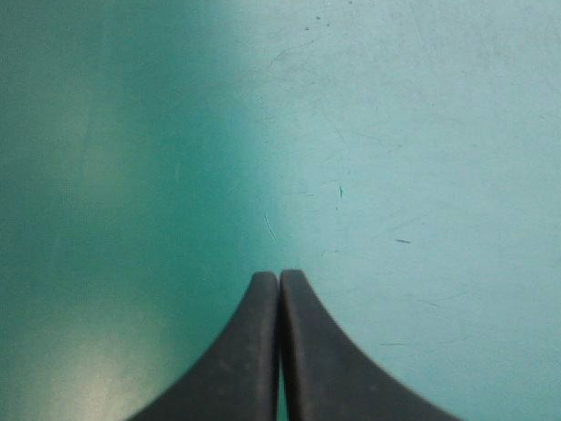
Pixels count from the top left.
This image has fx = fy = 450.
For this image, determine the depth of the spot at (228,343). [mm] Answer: It's about 83 millimetres away.
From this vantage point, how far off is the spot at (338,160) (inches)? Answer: The depth is 12.4 inches.
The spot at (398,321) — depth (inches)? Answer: I'd estimate 11.1 inches.
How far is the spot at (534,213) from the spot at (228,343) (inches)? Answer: Best guess: 11.0 inches.
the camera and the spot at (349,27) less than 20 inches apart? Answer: Yep
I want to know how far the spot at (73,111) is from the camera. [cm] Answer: 33.4 centimetres, roughly.
